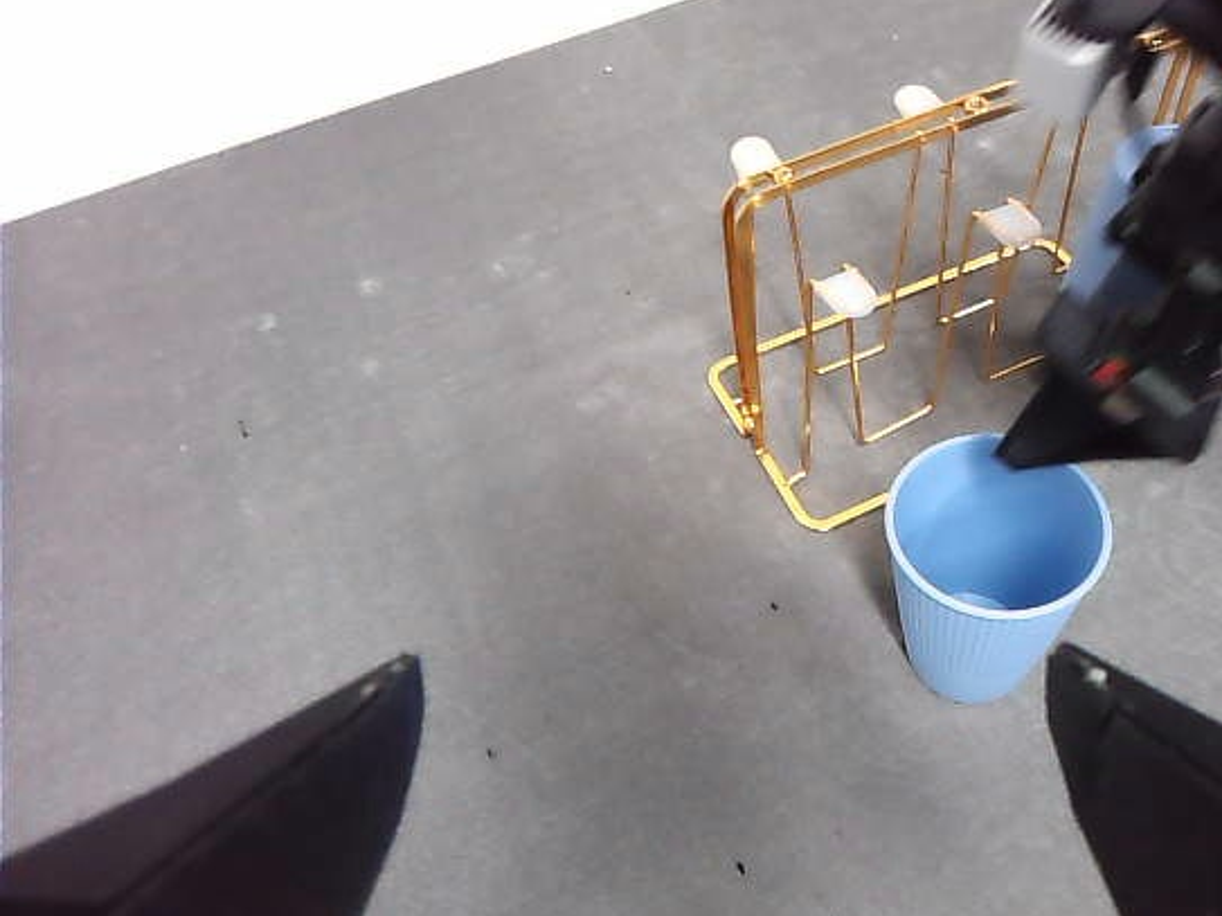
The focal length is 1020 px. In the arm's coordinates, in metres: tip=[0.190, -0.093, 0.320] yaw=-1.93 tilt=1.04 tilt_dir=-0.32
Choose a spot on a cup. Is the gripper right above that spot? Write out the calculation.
Cup: at (995, 566)
Spot straight below the gripper: below the picture
Error right in the picture: about 0.098 m
Error up in the picture: about 0.198 m
Picture right, in the arm's axes = (cos(yaw), sin(yaw)) = (cos(-1.93), sin(-1.93)) = (-0.352, -0.936)
Picture up, in the arm's axes = (-sin(yaw), cos(yaw)) = (0.936, -0.352)
Move = error right * picture right + error up * picture up = 0.098 * (-0.352, -0.936) + 0.198 * (0.936, -0.352) = (0.151, -0.161) m
Goal = tip + move = (0.190, -0.093) + (0.151, -0.161) = (0.341, -0.254) m
Length of the move = sqrt(0.151^2 + (-0.161)^2) = 0.221 m
Lined up (within 0.02 m)? 0.221 >= 0.02, so no
